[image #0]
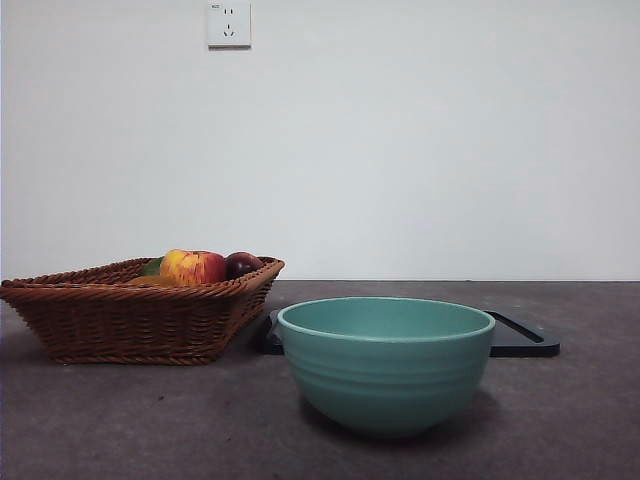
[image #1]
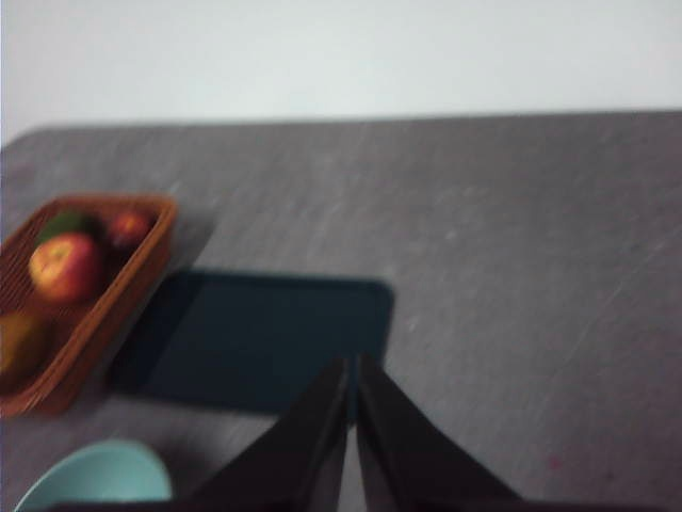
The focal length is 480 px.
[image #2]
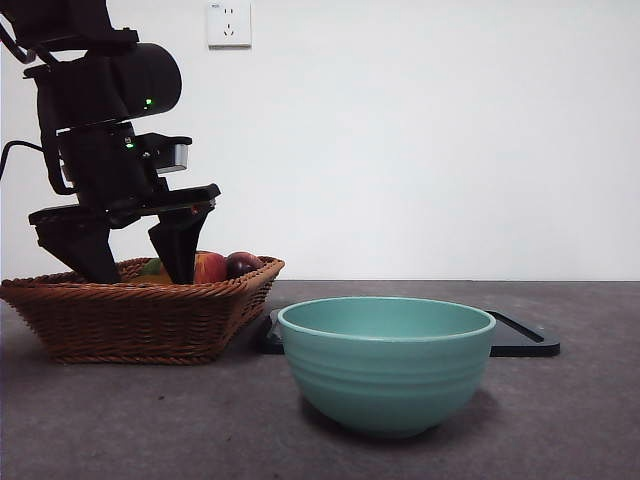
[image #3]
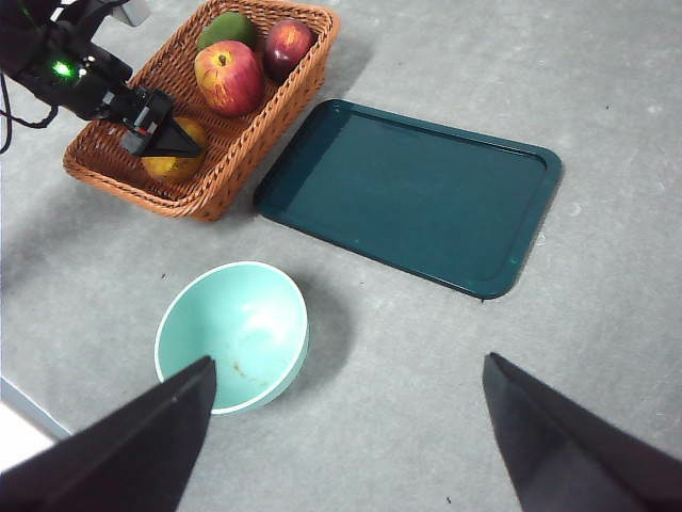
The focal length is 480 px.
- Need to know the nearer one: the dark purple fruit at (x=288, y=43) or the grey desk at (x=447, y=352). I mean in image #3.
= grey desk
